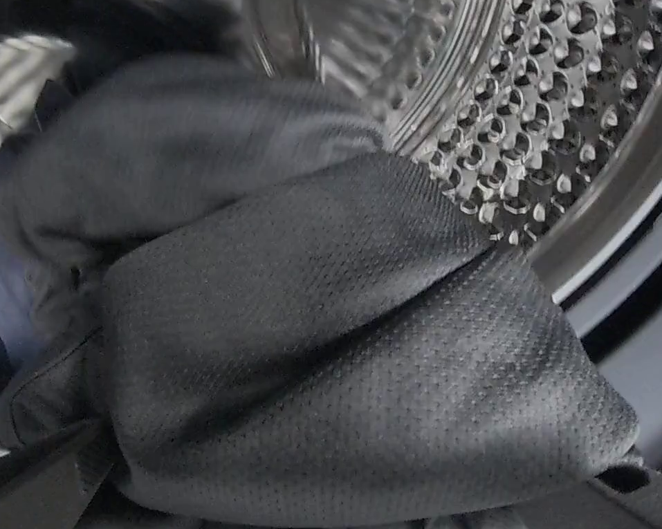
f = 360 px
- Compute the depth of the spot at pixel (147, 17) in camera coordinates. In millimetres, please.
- About 167 millimetres from the camera.
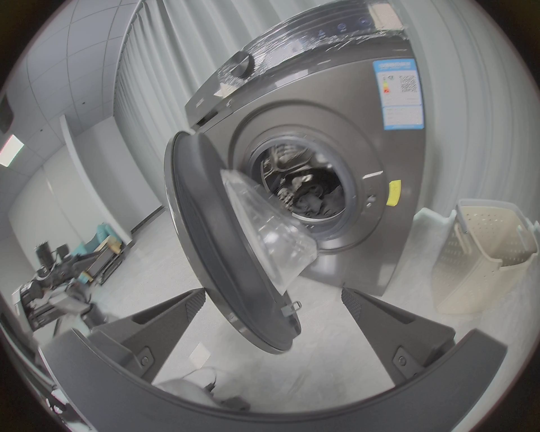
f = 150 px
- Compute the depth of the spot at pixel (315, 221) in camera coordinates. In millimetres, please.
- About 497 millimetres from the camera.
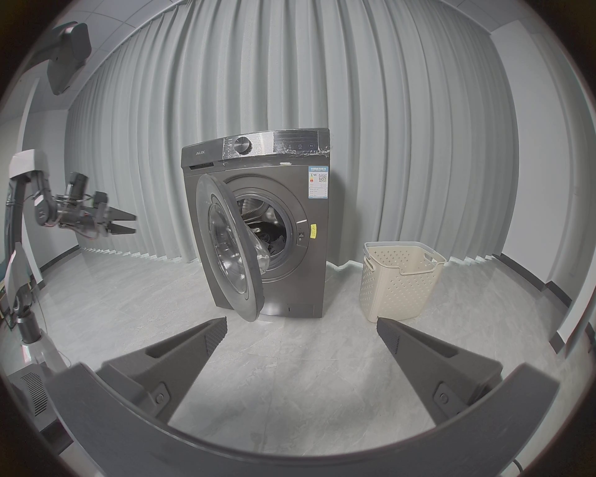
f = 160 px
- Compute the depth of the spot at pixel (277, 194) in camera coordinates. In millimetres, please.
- About 564 millimetres from the camera.
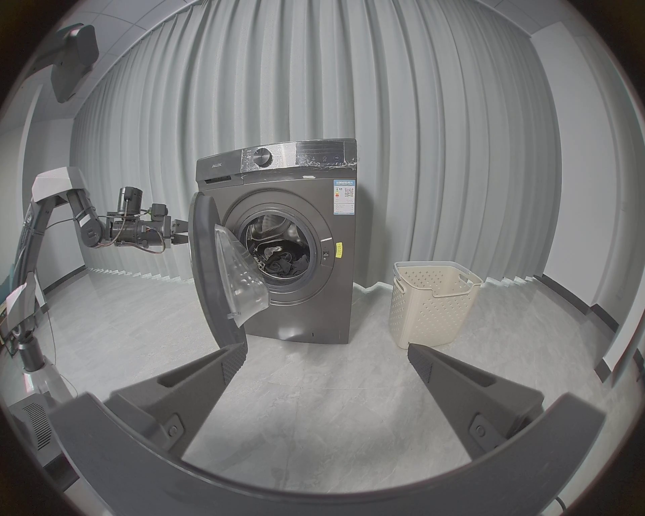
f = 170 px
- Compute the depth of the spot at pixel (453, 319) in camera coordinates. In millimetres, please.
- About 641 millimetres from the camera.
